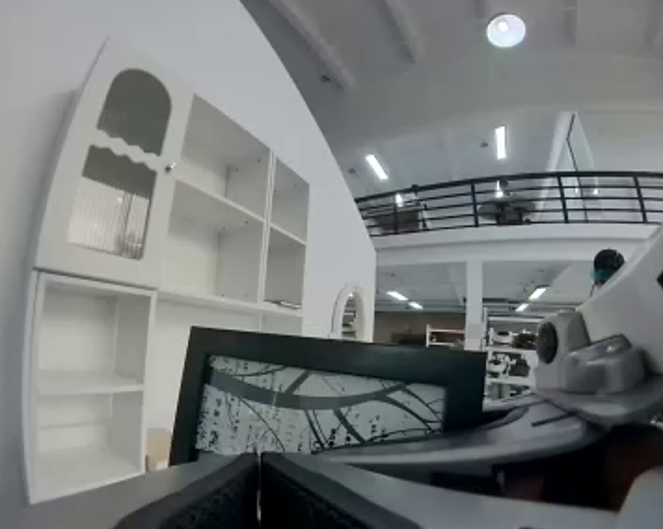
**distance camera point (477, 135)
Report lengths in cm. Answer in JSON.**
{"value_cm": 309.0}

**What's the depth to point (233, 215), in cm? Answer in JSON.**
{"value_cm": 94.6}

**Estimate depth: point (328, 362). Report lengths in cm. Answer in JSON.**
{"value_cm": 13.1}

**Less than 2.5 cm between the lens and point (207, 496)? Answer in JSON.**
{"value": false}

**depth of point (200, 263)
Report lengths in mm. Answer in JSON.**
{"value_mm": 1001}

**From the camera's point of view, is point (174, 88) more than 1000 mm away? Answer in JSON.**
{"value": false}

